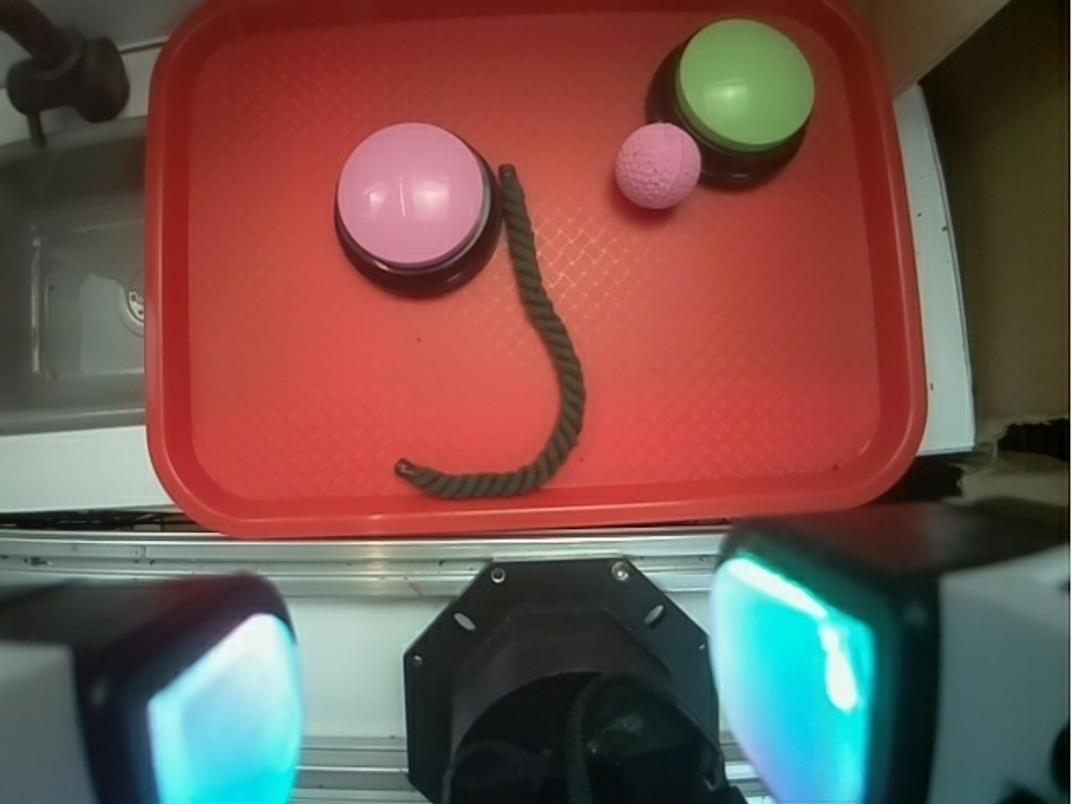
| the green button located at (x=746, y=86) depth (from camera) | 10.6 inches |
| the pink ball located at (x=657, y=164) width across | 1.7 inches |
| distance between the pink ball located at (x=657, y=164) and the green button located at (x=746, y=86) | 2.4 inches |
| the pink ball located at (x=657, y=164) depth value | 10.8 inches |
